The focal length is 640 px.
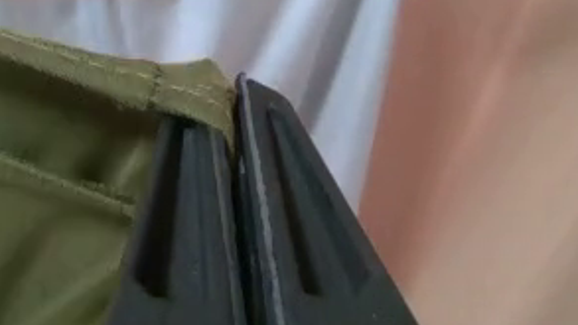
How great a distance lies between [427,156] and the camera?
2.181 feet

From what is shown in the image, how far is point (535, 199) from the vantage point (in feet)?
2.125

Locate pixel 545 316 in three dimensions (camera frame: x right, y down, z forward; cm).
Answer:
(25.1, 15.3, 70.1)

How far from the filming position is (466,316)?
74.6 cm

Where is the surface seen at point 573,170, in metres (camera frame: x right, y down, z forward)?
(0.248, 0.006, 0.619)

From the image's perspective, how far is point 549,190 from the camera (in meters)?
0.638

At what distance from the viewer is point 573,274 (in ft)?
2.185

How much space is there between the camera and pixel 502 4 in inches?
22.34

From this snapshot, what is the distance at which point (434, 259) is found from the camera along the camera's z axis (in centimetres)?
72.1

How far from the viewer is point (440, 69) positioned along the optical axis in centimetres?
61.6

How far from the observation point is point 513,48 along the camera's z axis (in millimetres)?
582
